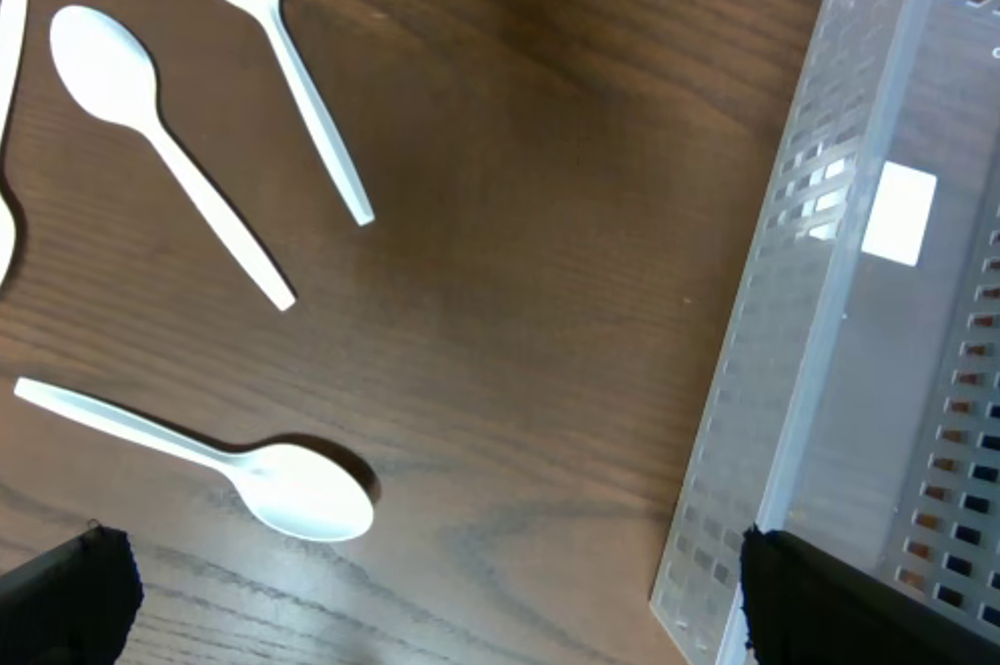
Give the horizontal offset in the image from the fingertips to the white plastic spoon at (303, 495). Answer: Approximately 2.2 inches to the left.
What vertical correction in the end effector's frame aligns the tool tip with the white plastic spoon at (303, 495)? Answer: Move 4.7 inches down.
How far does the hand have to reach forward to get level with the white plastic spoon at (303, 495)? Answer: Still 6.2 inches.
